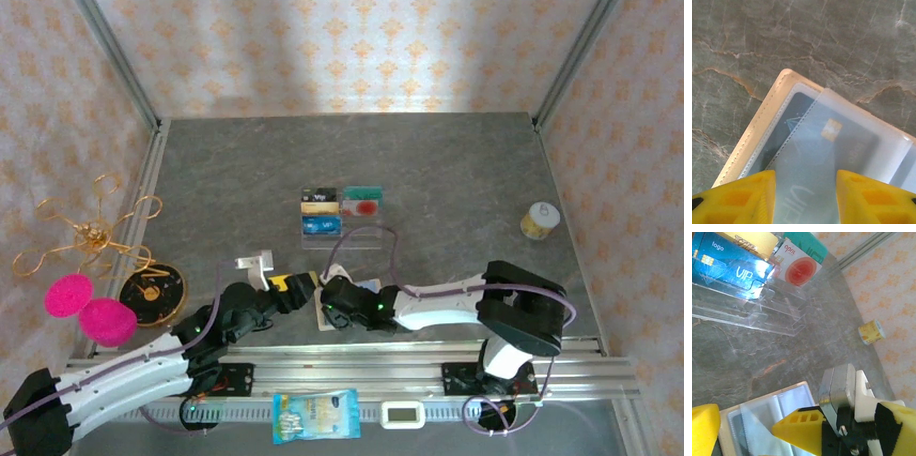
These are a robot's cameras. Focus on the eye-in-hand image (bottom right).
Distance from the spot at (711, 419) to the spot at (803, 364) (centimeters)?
24.1 centimeters
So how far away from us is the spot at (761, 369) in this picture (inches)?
9.6 inches
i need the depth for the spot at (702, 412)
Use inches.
3.0 inches
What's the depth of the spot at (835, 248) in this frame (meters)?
0.801 meters
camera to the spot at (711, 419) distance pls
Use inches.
3.3 inches
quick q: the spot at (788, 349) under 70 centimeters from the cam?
yes
